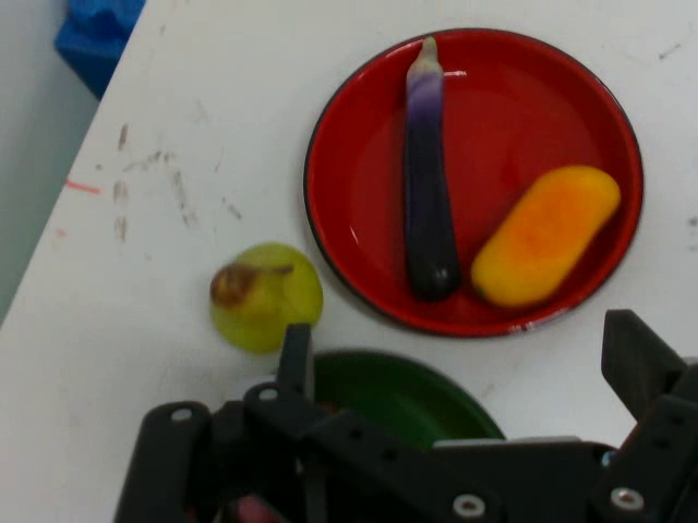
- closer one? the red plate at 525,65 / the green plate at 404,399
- The green plate.
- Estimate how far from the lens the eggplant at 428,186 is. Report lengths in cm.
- Depth: 46.6 centimeters.
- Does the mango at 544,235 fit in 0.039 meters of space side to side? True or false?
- False.
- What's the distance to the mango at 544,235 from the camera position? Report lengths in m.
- The depth is 0.438 meters.
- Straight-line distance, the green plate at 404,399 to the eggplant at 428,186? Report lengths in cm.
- Roughly 14.9 centimeters.
